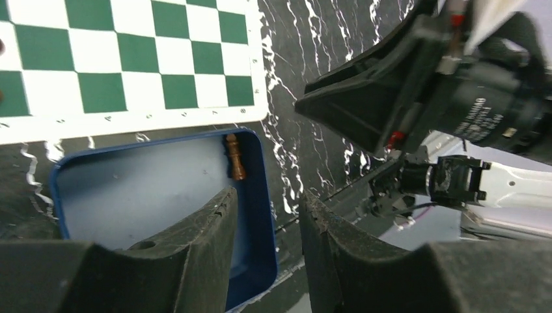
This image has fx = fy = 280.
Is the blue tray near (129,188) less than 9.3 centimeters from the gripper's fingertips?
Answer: no
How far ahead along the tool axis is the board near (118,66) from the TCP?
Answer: I'd say 6.2 inches.
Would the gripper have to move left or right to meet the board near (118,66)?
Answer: Left, that's it.
